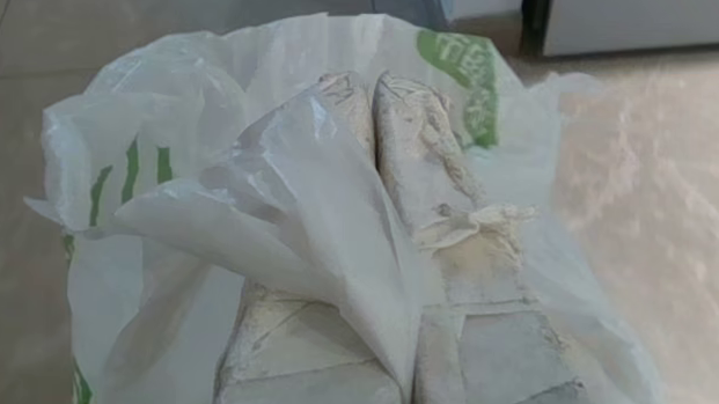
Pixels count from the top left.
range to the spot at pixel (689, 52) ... 107.4cm
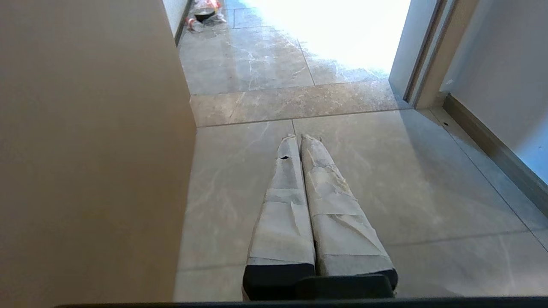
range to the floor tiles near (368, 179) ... 95.4cm
